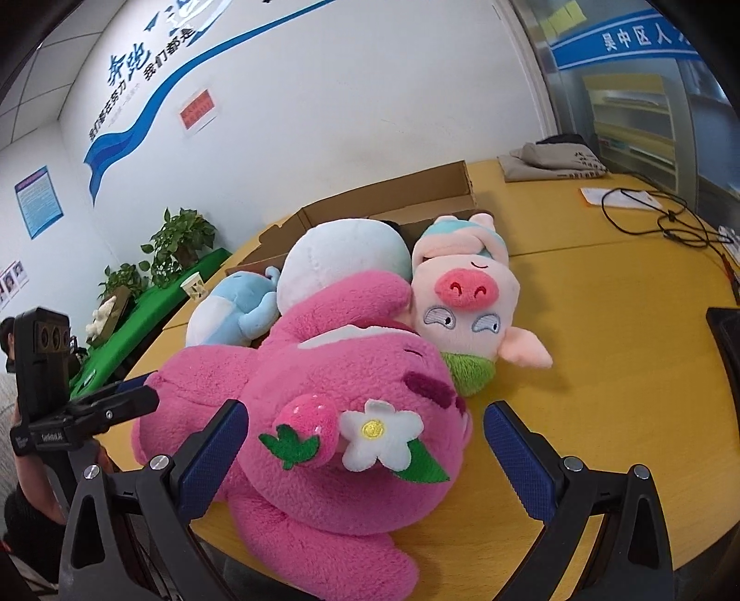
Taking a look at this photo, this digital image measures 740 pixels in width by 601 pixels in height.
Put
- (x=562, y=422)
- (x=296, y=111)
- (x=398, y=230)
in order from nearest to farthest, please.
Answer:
(x=562, y=422)
(x=398, y=230)
(x=296, y=111)

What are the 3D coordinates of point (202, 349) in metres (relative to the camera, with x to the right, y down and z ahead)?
(-0.149, 0.028, 0.226)

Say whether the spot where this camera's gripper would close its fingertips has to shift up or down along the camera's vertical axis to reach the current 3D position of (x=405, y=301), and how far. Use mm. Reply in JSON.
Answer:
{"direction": "up", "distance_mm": 49}

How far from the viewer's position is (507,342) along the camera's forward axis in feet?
0.616

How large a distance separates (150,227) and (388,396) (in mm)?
2031

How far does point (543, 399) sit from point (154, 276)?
171.9 cm

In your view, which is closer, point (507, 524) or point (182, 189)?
point (507, 524)

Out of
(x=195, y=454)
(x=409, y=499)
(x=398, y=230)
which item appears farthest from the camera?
(x=398, y=230)

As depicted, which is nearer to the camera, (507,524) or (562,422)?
(507,524)

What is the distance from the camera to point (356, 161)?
100.1cm

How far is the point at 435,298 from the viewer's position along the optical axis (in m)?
0.194

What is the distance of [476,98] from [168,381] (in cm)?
115.3

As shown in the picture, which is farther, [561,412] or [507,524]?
[561,412]

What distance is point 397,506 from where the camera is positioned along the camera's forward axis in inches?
4.61

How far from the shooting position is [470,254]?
0.700ft

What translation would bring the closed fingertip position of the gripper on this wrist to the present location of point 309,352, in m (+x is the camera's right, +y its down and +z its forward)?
(-0.032, -0.018, 0.022)

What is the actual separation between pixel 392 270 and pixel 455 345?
10.4 centimetres

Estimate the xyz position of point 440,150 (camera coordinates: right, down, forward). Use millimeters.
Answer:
(274, -632, 908)

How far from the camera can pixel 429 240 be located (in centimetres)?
23.3

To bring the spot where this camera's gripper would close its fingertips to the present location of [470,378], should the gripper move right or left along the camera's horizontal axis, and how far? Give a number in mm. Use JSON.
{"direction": "right", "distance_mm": 70}

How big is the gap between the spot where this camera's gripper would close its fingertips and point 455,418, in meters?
0.048

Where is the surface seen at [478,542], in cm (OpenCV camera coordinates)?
(6.9, 13.8, 12.5)

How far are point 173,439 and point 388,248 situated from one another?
25.0cm

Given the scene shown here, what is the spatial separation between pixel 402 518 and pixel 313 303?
0.161m

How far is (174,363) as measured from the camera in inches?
8.34

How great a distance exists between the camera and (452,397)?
0.437 feet

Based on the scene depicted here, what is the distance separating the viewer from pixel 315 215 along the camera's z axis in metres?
0.696
